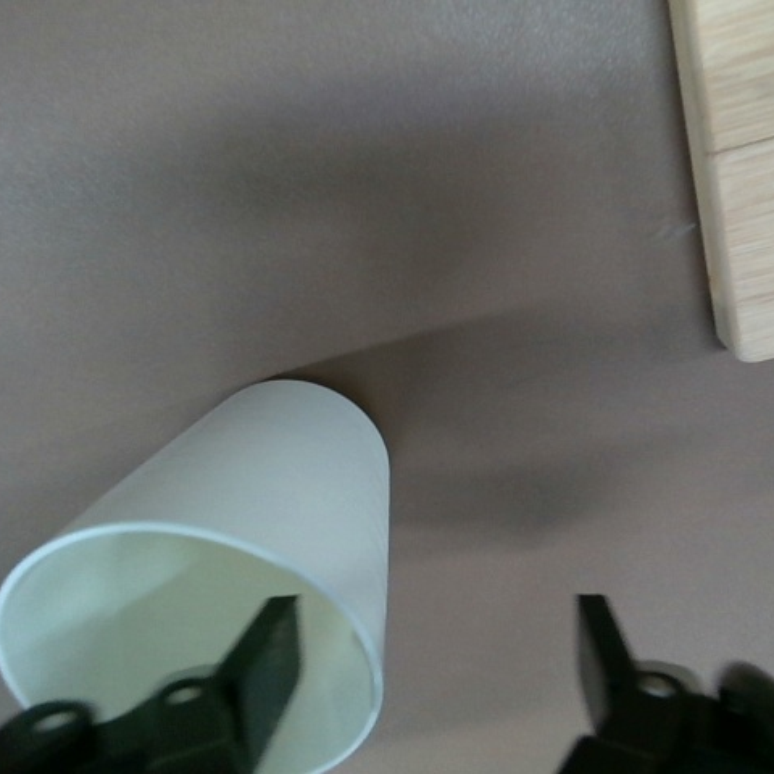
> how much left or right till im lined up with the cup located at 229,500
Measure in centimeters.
left: 3.6 centimeters
